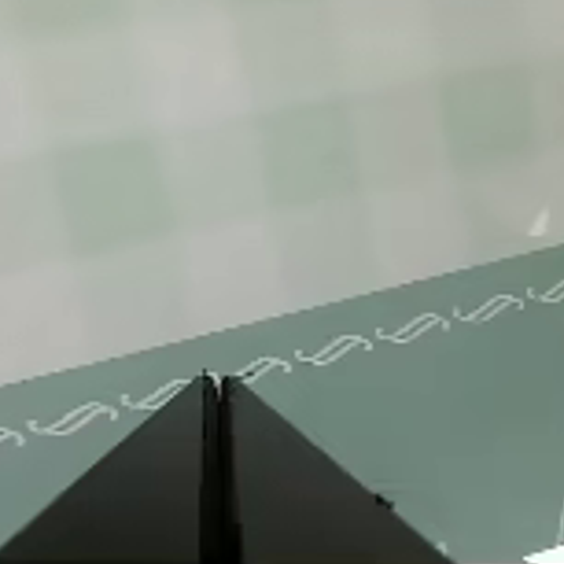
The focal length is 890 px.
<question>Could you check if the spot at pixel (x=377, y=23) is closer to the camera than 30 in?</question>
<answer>yes</answer>
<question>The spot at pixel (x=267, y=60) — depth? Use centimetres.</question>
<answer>The spot at pixel (x=267, y=60) sits about 33.2 cm away.</answer>
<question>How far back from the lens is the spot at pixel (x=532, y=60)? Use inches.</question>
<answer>14.4 in or so.</answer>
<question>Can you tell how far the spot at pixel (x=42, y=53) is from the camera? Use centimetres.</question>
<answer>30.7 cm or so.</answer>
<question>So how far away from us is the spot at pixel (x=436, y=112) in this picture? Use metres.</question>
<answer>It's 0.356 m away.</answer>
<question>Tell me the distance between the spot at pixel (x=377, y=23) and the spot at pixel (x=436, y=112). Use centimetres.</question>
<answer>Around 4.2 cm, point to point.</answer>
